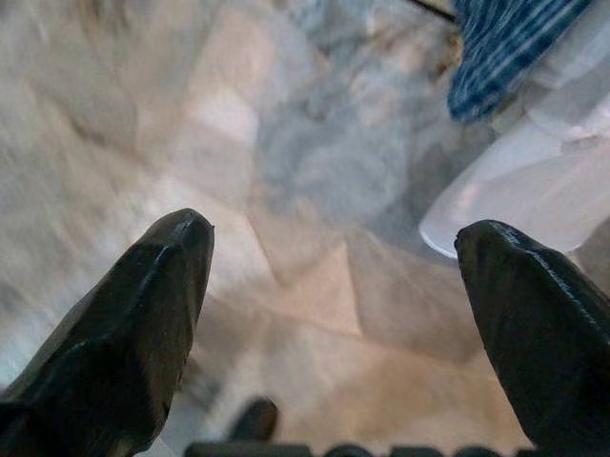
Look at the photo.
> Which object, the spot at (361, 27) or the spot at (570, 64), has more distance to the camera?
the spot at (361, 27)
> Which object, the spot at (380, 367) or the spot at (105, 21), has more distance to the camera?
the spot at (105, 21)
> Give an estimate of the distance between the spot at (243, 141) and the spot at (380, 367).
approximately 51.5cm
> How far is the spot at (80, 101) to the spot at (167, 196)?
approximately 29.3cm
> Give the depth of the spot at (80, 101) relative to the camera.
approximately 80.6cm
